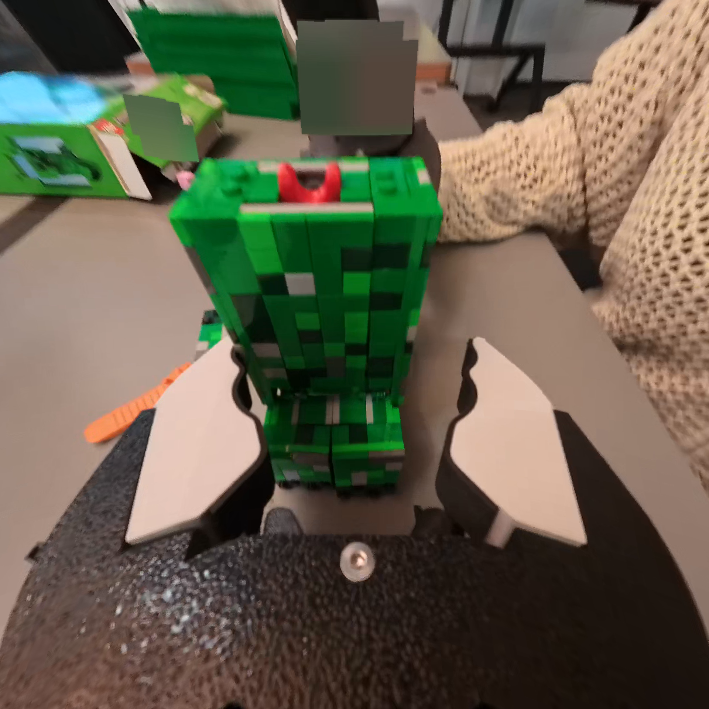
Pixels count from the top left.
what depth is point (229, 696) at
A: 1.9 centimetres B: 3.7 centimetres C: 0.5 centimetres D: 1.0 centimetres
B: 3.7 centimetres
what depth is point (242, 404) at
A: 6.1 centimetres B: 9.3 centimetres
B: 9.3 centimetres
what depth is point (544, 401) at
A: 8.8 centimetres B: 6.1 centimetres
A: 8.8 centimetres
